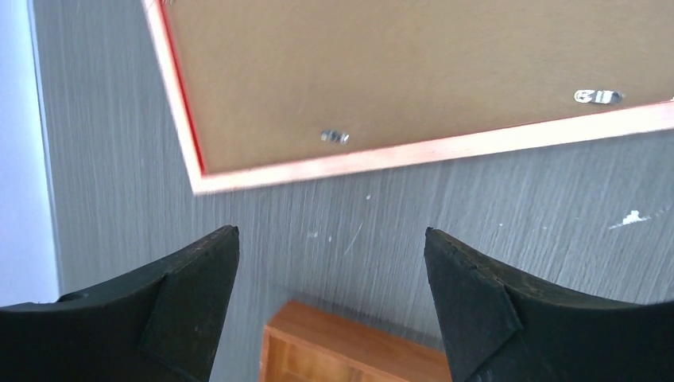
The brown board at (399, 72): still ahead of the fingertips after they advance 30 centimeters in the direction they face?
No.
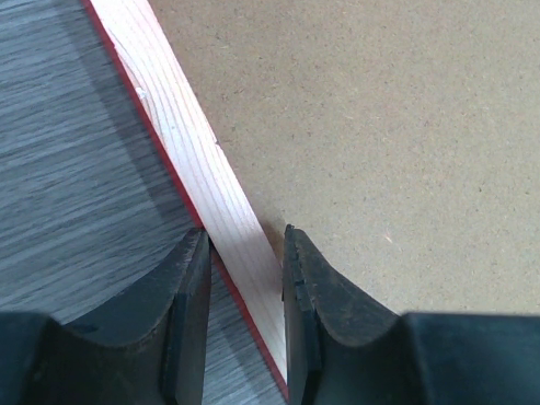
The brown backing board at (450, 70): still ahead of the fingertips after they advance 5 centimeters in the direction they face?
Yes.
